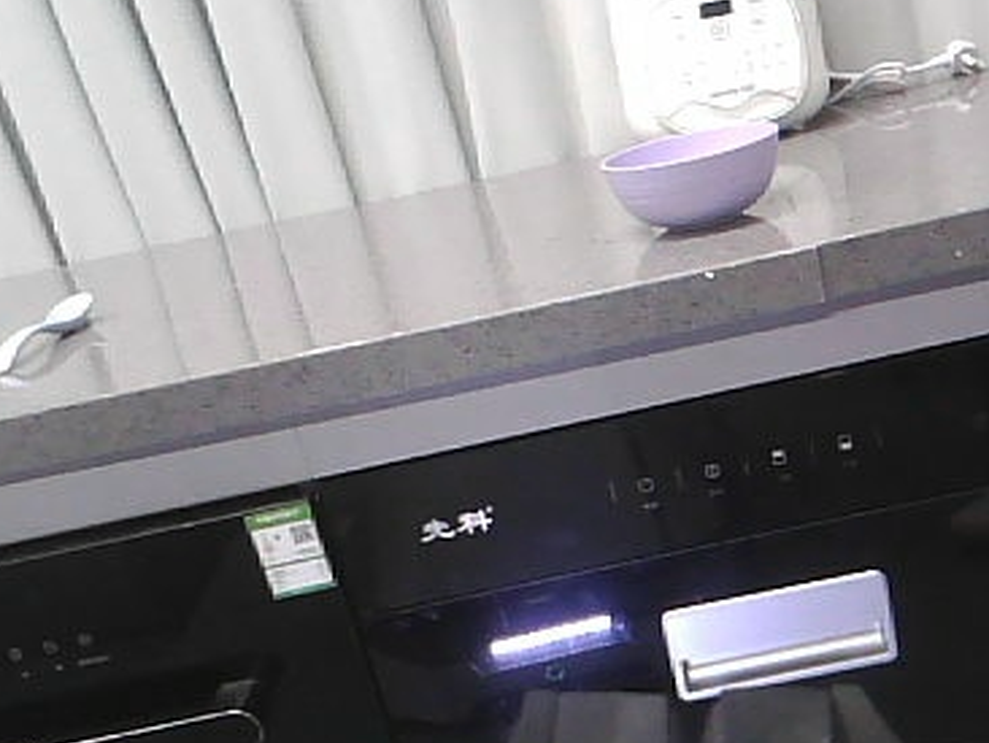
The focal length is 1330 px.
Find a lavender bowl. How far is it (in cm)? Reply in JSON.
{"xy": [682, 179], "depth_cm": 93.6}
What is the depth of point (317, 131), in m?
1.461
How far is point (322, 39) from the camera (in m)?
1.449
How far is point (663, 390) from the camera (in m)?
0.908
